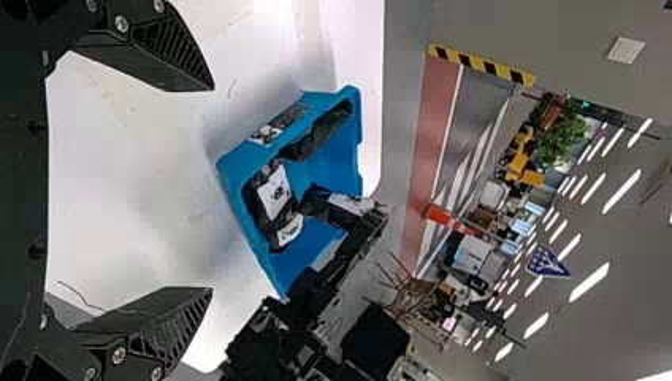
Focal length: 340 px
Point to a blue sign, then give the depth in cm. (546, 262), 415 cm
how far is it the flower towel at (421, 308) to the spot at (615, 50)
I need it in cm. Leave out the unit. No flower towel visible
Out of the spot at (416, 142) and the spot at (395, 342), which is closer in? spot at (416, 142)
camera to the spot at (441, 143) distance pls
I need it in cm. Leave out the unit. 402
